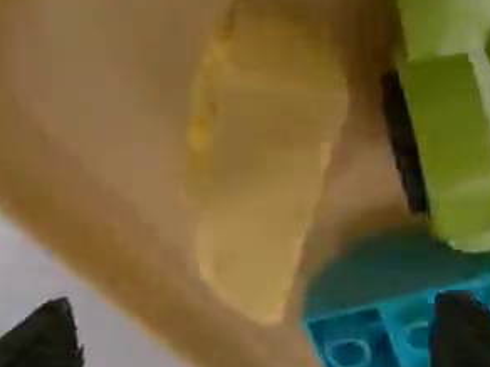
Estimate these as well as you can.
the pale yellow block at (x=274, y=156) aperture needed (cm): 2.6
the pale yellow block at (x=274, y=156) len (cm): 5.2
spatial distance the blue block at (x=391, y=342) to the pale yellow block at (x=274, y=156) (cm): 5.9
